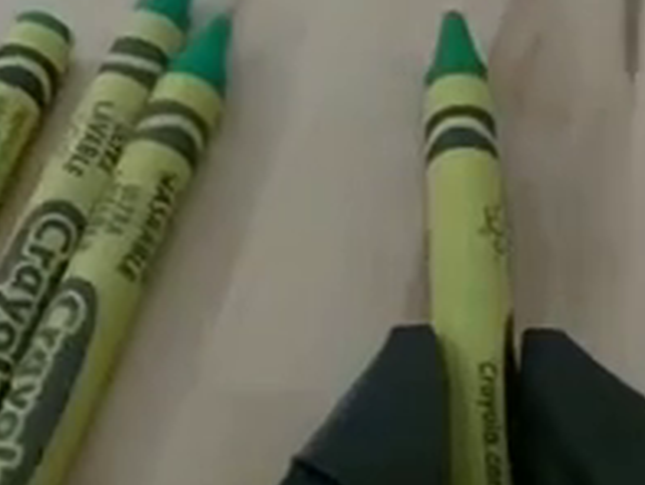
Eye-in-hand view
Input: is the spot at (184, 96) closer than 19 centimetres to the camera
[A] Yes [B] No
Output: [A]
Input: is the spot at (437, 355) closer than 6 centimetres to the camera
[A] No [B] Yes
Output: [A]
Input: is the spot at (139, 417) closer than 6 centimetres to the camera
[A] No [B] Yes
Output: [A]
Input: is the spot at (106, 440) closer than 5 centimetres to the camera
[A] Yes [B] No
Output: [B]
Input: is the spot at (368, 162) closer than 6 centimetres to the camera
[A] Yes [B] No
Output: [B]
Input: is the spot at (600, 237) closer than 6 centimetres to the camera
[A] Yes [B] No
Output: [B]
